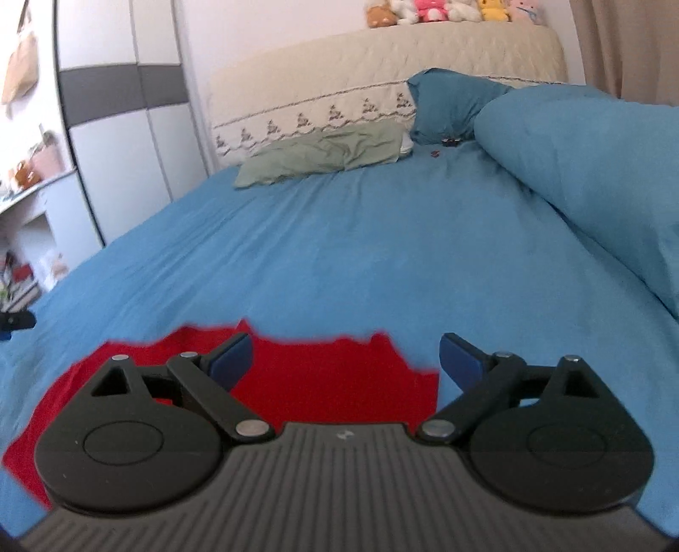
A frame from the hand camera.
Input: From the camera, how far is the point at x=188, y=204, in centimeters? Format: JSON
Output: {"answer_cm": 100.3}
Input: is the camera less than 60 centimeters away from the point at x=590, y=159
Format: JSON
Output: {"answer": true}
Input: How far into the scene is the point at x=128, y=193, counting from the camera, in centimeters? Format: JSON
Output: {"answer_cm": 104.8}
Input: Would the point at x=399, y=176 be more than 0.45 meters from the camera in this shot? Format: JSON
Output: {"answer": true}
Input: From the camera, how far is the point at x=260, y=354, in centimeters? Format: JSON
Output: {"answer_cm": 29.5}
